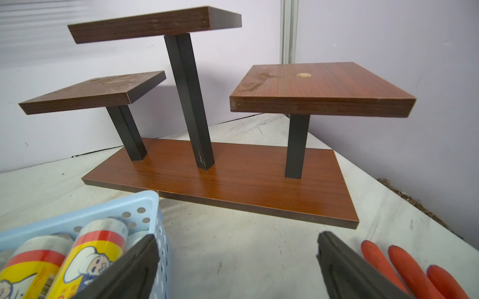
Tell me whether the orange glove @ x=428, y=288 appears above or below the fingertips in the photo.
The orange glove @ x=428, y=288 appears below the fingertips in the photo.
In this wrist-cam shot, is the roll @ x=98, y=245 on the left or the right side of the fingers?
I'm going with left.
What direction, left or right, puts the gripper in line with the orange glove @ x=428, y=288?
Pretty sure it's right.
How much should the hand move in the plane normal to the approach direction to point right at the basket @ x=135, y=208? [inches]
The alignment correction needed for the basket @ x=135, y=208 in the gripper frame is 4.4 inches left and 2.0 inches down.
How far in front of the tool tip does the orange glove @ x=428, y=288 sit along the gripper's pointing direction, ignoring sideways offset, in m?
Approximately 0.019 meters.
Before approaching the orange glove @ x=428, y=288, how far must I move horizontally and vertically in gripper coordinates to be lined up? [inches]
Move the gripper 6.6 inches right and 3.2 inches down.
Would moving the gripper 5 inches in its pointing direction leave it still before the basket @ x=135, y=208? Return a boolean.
False
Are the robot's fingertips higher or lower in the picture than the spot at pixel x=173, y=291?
The robot's fingertips are higher in the picture.
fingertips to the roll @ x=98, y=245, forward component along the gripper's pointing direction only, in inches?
1.1 inches ahead.
